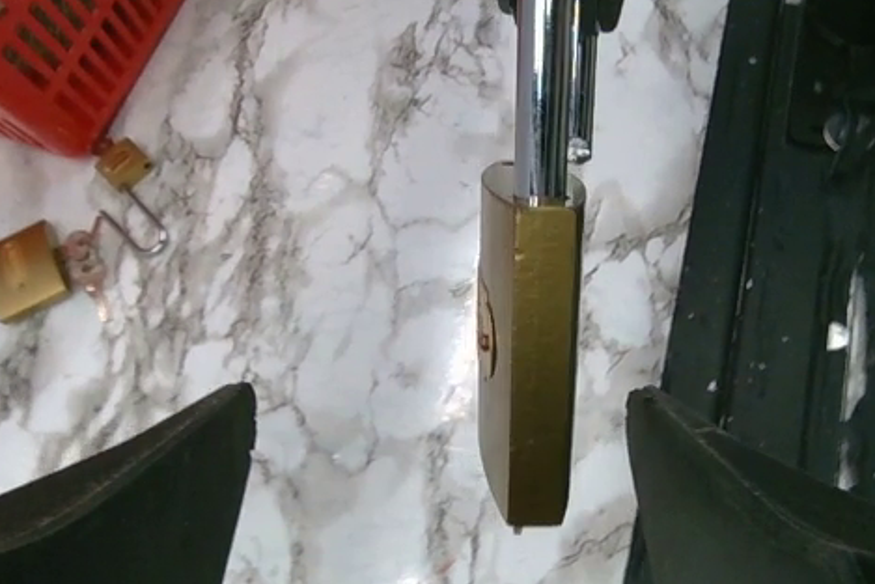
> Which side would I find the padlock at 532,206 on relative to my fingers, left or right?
Confirmed: right.
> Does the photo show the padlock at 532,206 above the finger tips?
Yes.
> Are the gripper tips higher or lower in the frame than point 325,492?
The gripper tips are higher in the frame.
